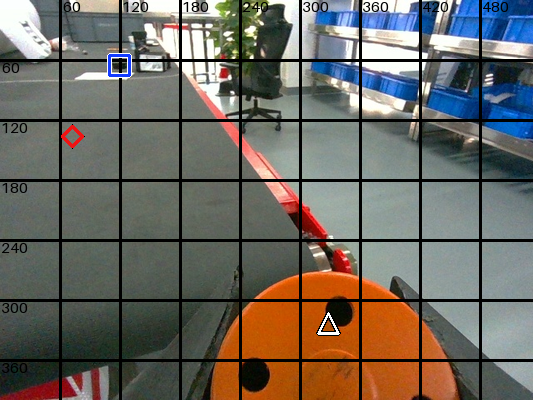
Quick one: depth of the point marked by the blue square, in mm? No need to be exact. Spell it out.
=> One thousand six hundred forty millimetres.
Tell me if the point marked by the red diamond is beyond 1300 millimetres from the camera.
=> No.
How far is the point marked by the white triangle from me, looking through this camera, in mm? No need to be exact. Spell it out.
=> Sixty-seven millimetres.
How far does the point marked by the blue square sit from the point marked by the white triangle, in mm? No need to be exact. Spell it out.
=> One thousand eight hundred eighty-eight millimetres.
